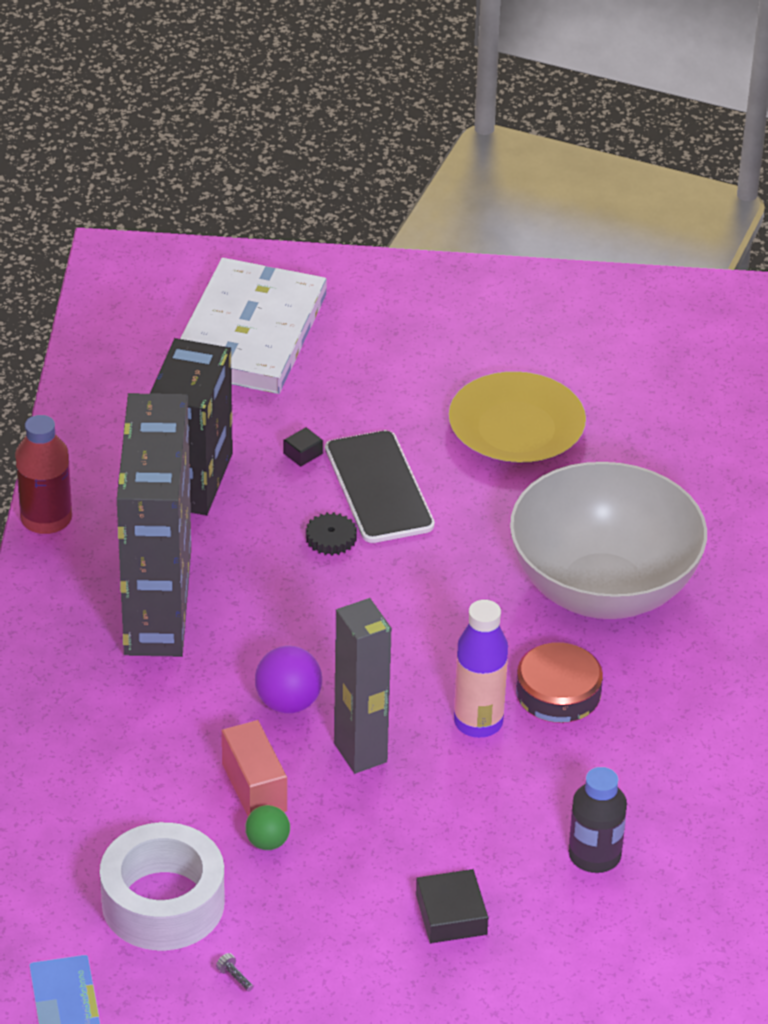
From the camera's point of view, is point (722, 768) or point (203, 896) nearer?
point (203, 896)

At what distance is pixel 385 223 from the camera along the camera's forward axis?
16.931 ft

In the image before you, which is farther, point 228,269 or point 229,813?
point 228,269

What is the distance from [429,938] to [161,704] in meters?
0.398

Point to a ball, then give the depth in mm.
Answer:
[267, 827], 3099 mm

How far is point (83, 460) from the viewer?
3.526 m

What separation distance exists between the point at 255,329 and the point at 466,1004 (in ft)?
3.114

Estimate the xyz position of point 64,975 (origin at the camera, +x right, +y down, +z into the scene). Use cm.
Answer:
(-29.1, 42.2, 301.1)

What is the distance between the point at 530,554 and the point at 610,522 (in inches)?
4.11

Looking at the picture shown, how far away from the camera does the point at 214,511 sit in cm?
347.1

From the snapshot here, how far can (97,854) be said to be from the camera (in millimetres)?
3119

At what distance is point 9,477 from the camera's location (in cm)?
471.2

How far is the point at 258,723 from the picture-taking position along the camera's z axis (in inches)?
125.11

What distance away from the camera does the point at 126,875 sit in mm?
3075

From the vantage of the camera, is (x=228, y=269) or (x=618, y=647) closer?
(x=618, y=647)

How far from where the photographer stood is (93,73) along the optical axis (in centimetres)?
543.8

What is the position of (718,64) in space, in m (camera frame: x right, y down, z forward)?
(0.441, -0.590, 4.356)

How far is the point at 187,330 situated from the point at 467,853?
0.796m
